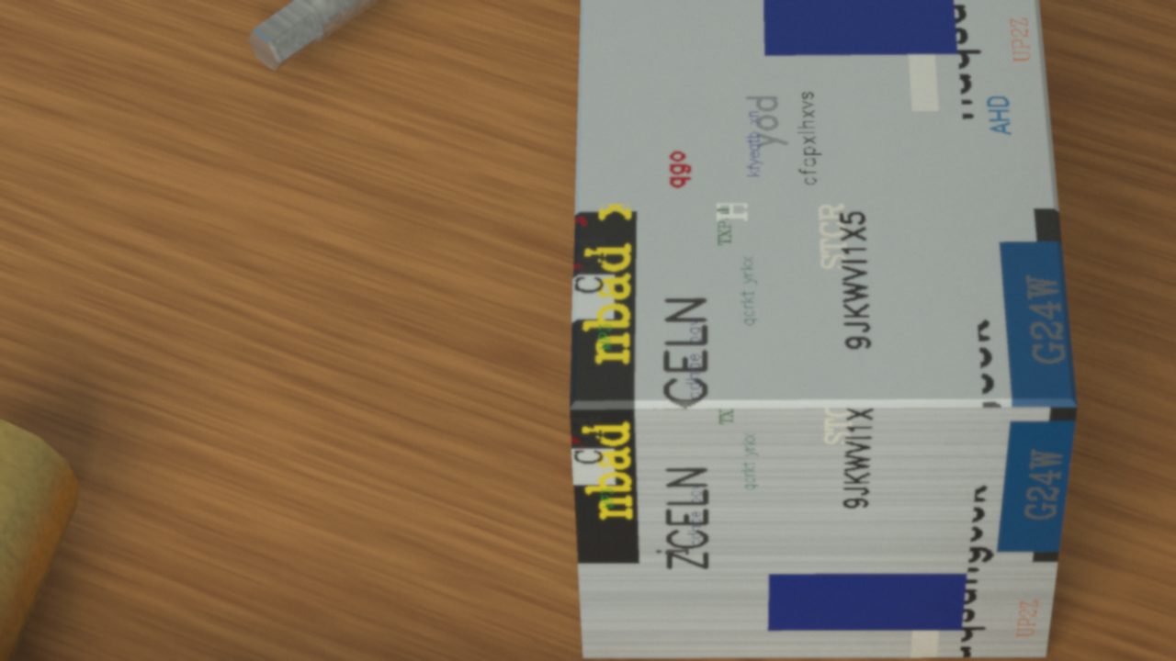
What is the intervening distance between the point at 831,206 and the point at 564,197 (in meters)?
0.09

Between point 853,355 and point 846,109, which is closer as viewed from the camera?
point 853,355

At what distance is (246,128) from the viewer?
0.58 m

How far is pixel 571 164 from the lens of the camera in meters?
0.57

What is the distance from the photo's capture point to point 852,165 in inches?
19.30

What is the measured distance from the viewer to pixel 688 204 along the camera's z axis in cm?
48.6

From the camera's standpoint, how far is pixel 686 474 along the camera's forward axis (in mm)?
475

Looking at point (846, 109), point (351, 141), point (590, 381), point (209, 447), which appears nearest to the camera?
point (590, 381)

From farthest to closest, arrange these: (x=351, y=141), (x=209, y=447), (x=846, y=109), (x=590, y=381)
(x=351, y=141)
(x=209, y=447)
(x=846, y=109)
(x=590, y=381)

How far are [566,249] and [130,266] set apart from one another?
0.236 feet

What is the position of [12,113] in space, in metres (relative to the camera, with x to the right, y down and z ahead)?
(-0.099, -0.037, 0.587)

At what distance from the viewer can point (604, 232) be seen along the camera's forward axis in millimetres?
483

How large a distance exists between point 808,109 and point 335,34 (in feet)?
0.41

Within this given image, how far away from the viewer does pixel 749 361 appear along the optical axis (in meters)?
0.47

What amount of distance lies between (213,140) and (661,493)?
13.8cm

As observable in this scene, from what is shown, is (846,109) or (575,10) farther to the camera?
(575,10)

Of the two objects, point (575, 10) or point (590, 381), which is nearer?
point (590, 381)

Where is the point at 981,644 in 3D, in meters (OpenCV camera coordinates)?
(0.058, 0.046, 0.505)

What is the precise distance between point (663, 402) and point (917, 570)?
0.171 feet

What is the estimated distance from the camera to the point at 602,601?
0.50 metres

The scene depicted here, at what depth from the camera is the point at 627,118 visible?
1.633ft

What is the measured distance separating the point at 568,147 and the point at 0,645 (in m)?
0.14

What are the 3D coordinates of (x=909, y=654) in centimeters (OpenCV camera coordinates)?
(4.8, 4.8, 50.7)
